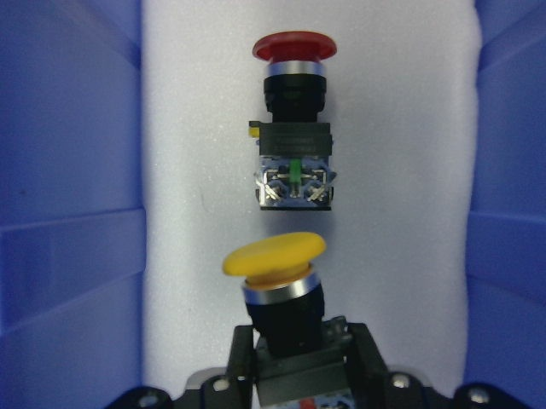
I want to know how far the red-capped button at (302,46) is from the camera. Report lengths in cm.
approx. 17.1 cm

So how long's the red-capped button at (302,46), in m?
approx. 0.036 m

